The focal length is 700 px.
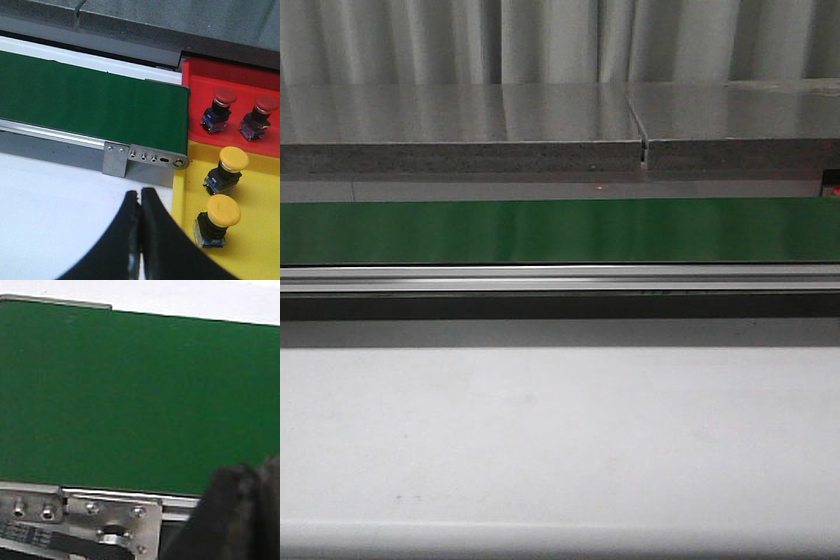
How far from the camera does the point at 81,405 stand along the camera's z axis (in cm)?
41.8

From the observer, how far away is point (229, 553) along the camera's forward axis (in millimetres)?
88

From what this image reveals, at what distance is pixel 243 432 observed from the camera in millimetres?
404

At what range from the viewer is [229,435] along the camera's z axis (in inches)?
15.83

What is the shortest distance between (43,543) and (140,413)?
9.0 cm

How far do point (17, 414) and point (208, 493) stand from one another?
0.317 meters

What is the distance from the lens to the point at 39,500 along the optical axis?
0.378 metres

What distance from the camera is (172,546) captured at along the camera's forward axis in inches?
3.58

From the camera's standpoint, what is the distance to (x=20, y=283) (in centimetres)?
60.8

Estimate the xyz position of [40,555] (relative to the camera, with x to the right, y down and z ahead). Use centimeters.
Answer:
(-5.0, 6.9, 38.5)

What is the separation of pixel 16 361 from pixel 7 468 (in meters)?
0.083

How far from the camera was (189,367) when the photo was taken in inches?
17.32

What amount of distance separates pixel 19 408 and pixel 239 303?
252 mm

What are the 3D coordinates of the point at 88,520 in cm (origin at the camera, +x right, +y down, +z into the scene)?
(-2.6, 5.3, 38.8)

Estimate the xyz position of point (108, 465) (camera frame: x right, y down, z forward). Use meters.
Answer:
(-0.016, 0.024, 0.388)

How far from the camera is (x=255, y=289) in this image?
60.9 cm

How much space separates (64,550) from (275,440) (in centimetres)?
12.9
